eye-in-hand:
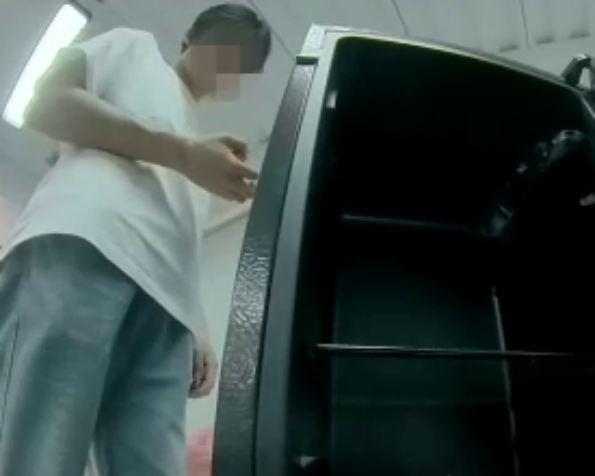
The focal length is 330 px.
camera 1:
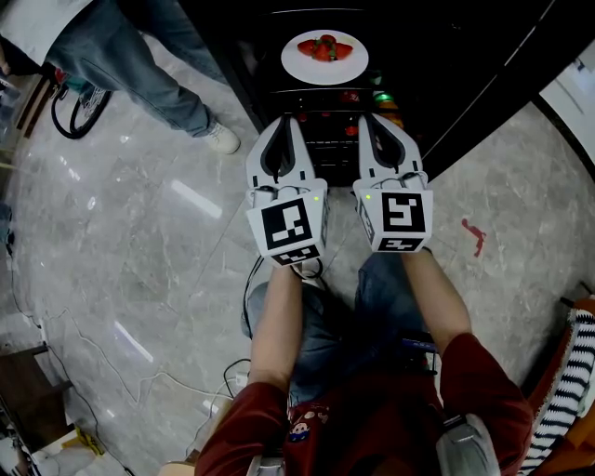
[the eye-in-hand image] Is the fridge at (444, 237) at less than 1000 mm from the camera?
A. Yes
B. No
A.

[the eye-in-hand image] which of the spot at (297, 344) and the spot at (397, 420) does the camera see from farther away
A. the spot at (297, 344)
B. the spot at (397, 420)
B.

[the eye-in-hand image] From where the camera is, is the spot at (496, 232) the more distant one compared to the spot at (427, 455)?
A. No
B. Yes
B.

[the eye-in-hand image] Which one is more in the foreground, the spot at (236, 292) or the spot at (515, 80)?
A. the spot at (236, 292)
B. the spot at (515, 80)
A.

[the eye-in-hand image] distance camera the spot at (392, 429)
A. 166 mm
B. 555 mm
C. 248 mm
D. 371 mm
D.

